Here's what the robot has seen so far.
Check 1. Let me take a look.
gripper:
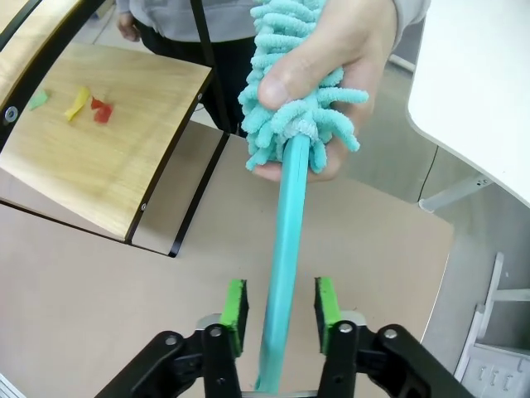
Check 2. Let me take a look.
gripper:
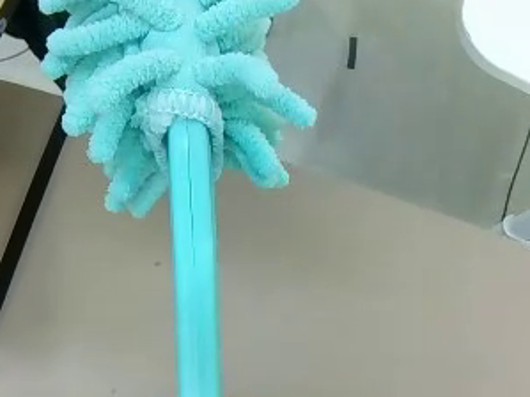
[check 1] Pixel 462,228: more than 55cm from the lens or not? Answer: yes
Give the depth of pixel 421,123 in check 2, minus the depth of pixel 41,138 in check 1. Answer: 114.1cm
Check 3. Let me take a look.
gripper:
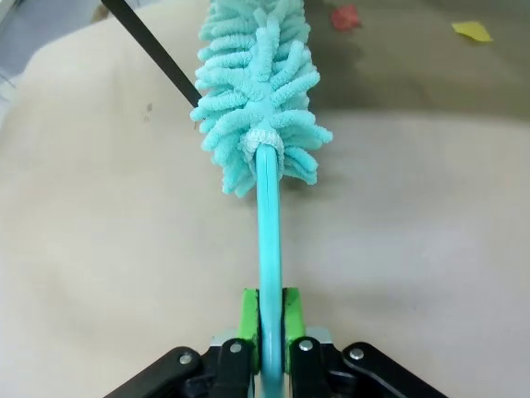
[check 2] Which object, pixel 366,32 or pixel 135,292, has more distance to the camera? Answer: pixel 366,32
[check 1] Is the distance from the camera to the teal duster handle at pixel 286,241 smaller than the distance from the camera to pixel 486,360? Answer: yes
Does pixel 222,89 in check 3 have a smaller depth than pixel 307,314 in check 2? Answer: yes
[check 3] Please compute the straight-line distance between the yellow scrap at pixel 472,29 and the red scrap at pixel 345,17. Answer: 12.4cm
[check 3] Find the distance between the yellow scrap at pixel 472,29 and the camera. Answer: 24.1cm
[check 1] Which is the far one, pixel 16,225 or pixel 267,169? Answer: pixel 16,225
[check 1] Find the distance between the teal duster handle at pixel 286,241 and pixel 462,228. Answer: 155.4cm
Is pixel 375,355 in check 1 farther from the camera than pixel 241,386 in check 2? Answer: no
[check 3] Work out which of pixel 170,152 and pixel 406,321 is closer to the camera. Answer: pixel 406,321
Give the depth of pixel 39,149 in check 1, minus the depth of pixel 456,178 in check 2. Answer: -111.6cm
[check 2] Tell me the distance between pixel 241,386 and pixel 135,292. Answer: 9.2cm
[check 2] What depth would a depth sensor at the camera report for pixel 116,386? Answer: 38.7cm
